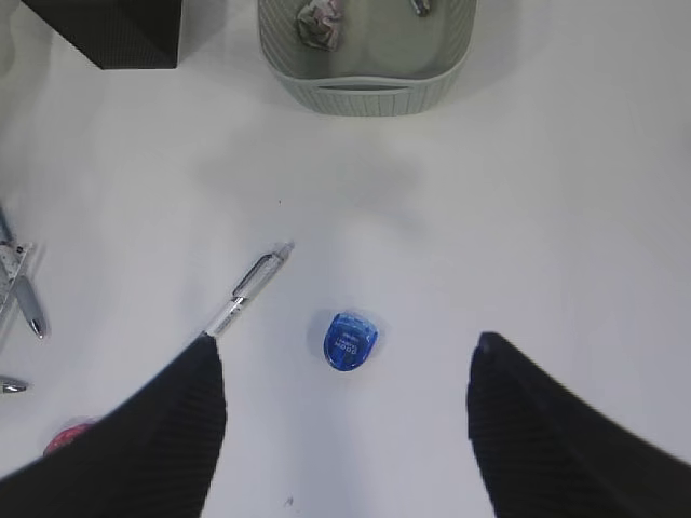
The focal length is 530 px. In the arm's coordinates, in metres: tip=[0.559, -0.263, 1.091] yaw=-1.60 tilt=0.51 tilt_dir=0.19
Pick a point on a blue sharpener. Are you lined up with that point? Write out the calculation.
Blue sharpener: pixel (350, 341)
Where the gripper would land: (381, 297)
Gap right in the image ≈ -0.023 m
Gap up in the image ≈ -0.032 m
Image right, in the arm's axes = (cos(yaw), sin(yaw)) = (cos(-1.60), sin(-1.60)) = (-0.029, -1.000)
Image up, in the arm's axes = (-sin(yaw), cos(yaw)) = (1.000, -0.029)
Move = gap right * image right + gap up * image up = -0.023 * (-0.029, -1.000) + (-0.032) * (1.000, -0.029) = (-0.031, 0.024) m
Target = tip + move = (0.559, -0.263) + (-0.031, 0.024) = (0.528, -0.239) m
Length of the move = sqrt((-0.031)^2 + 0.024^2) = 0.039 m
Lined up (within 0.02 m)? 0.039 >= 0.02, so no
